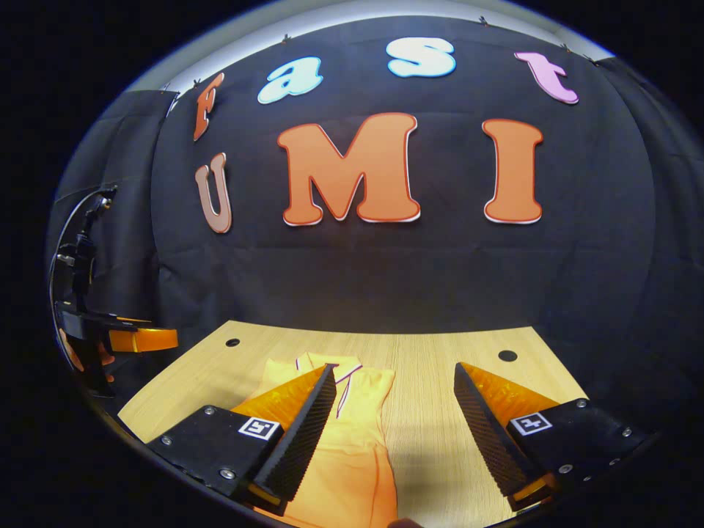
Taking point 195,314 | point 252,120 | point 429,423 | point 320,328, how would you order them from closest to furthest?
point 429,423, point 252,120, point 320,328, point 195,314

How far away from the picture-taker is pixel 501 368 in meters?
0.408

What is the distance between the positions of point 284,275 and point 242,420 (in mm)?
620

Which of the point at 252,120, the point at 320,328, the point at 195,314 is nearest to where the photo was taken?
the point at 252,120

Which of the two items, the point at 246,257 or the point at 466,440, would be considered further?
the point at 246,257

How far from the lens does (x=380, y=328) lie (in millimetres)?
670

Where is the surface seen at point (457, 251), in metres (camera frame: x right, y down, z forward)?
(0.248, -0.034, 0.521)

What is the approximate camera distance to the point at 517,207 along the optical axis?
435mm

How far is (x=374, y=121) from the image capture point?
0.448m

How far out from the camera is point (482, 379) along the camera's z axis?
102 millimetres

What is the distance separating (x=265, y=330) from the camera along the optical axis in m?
0.744

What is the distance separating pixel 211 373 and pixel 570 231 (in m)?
1.046

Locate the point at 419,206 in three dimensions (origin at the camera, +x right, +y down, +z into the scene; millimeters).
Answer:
(147, -149, 502)

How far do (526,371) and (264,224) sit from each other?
2.568ft

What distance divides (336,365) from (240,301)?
1.486 ft

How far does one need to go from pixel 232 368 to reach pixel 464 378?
2.034ft

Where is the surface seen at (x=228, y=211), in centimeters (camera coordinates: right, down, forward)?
(-38.3, -18.0, 63.6)

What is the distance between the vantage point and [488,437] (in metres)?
0.061

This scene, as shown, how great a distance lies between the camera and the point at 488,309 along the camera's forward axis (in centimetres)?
56.1

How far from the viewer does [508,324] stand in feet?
1.846

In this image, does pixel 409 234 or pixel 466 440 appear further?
pixel 409 234

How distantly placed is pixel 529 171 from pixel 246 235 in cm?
77.1

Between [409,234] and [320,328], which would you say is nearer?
[409,234]
